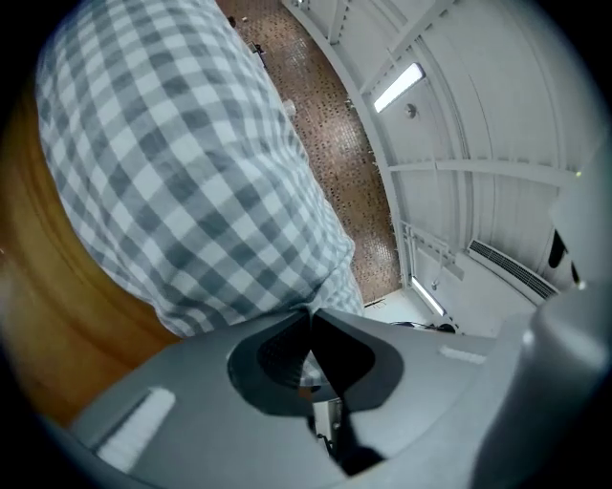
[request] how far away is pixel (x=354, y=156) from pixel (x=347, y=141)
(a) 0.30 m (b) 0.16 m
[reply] a
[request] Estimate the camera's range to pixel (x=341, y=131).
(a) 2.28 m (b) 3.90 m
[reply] a
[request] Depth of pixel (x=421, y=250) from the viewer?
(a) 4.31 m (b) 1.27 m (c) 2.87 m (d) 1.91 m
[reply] c
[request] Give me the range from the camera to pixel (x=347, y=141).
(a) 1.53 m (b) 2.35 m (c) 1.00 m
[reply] b
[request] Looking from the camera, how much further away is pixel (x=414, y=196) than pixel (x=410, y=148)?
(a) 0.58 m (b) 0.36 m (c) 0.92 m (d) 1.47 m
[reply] b
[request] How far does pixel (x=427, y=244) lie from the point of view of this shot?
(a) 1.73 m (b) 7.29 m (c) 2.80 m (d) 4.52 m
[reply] c
